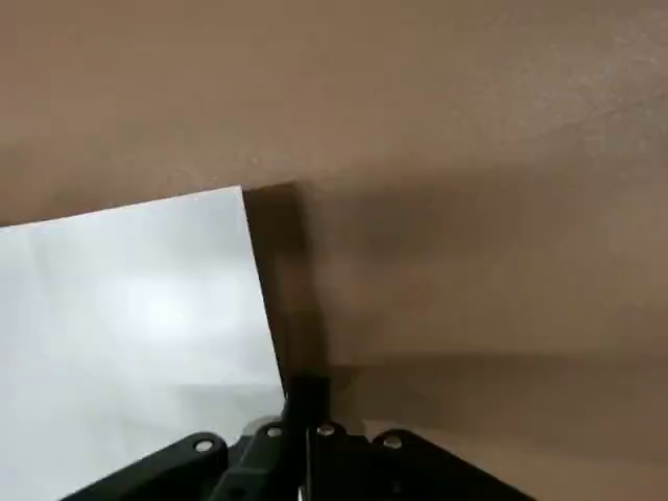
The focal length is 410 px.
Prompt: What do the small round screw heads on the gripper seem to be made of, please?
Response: Shiny metal

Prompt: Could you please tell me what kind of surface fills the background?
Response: A plain brown surface

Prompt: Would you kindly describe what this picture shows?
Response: A black gripper reaches in from the bottom edge beside a flat white item with straight edges, which lies on a plain brown surface with soft shadows.

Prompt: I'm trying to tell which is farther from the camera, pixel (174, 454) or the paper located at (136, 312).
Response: paper located at (136, 312)

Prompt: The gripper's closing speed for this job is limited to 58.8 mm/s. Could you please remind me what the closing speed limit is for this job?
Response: The closing speed limit is 58.8 mm/s.

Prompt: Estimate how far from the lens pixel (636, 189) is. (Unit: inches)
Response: 4.4

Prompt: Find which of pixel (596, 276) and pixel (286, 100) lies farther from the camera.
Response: pixel (286, 100)

